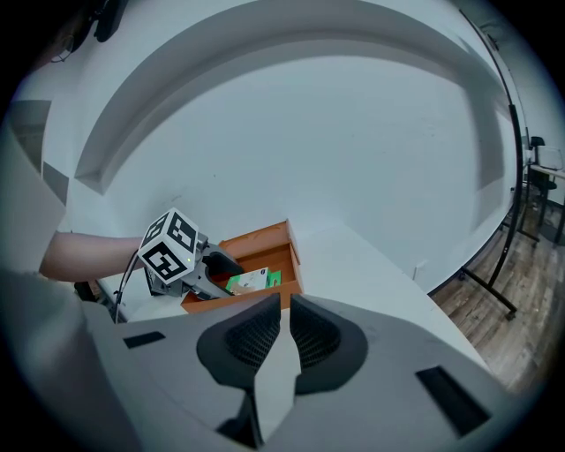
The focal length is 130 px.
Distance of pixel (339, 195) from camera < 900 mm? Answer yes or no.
yes

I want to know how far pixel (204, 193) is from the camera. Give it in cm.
I'd estimate 40.0 cm.

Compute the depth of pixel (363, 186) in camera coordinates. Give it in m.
Approximately 0.393 m.

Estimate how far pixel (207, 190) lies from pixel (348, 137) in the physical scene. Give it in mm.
Approximately 483 mm.

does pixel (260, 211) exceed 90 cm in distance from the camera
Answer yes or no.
no

